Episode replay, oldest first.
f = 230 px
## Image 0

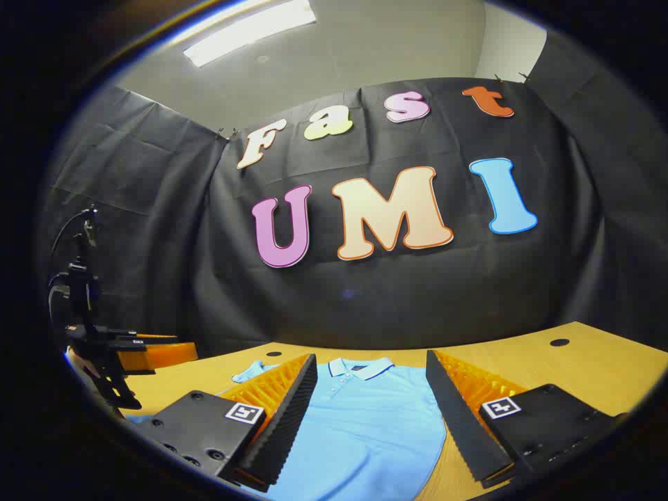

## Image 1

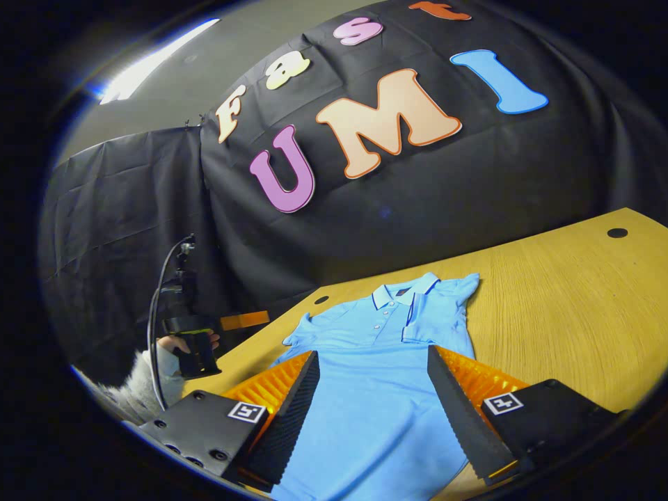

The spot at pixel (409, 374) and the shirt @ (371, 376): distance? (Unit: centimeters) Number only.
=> 5.8
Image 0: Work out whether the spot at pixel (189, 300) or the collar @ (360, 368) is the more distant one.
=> spot at pixel (189, 300)
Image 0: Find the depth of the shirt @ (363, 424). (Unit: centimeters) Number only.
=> 24.3
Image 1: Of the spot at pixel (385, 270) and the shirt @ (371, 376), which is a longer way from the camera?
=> spot at pixel (385, 270)
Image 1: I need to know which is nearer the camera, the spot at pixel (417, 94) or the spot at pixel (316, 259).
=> spot at pixel (417, 94)
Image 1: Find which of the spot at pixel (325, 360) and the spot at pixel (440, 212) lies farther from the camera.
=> spot at pixel (440, 212)
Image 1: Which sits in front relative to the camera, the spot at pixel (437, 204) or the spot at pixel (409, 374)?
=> spot at pixel (409, 374)
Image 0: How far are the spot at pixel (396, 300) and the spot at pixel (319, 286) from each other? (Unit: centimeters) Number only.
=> 25.9
